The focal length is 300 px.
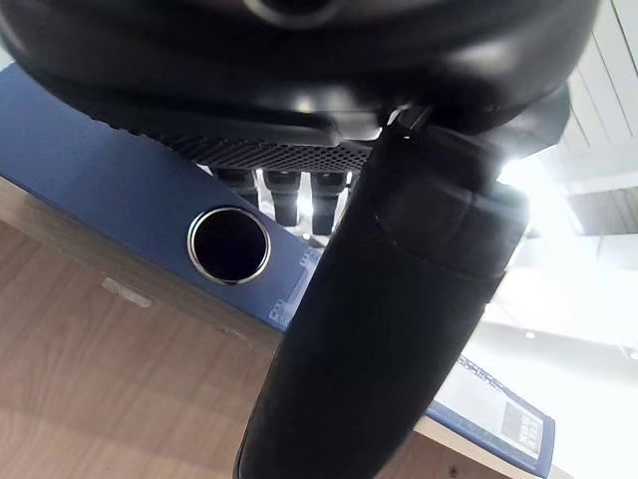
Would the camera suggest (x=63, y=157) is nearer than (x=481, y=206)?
No

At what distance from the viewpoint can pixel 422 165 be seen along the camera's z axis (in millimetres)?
47

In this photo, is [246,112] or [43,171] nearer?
[246,112]

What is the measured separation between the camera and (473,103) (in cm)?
4.6

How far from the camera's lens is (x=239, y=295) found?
0.319 ft

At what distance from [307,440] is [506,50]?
0.073 metres

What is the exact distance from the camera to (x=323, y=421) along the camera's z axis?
5.8 centimetres

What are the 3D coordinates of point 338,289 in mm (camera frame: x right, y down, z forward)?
(1, 6, 53)

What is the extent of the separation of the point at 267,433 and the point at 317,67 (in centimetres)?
6.8

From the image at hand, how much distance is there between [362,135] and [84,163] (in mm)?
74

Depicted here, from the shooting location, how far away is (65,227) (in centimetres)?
8.8

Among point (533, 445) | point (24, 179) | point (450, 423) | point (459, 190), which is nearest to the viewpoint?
point (459, 190)

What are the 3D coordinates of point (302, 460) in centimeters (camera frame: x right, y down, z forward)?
(-0.6, 4.2, 6.1)

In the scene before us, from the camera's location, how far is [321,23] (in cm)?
3.7

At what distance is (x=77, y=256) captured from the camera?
0.120m

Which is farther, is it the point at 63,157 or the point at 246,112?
the point at 63,157

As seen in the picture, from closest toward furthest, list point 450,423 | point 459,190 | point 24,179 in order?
point 459,190 < point 24,179 < point 450,423

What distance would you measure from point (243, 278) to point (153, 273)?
0.029m

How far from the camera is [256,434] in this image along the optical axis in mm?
66

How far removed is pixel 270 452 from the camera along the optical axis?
0.208 ft

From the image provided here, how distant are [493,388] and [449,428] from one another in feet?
0.123

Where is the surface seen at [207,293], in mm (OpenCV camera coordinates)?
(-39, 12, 93)
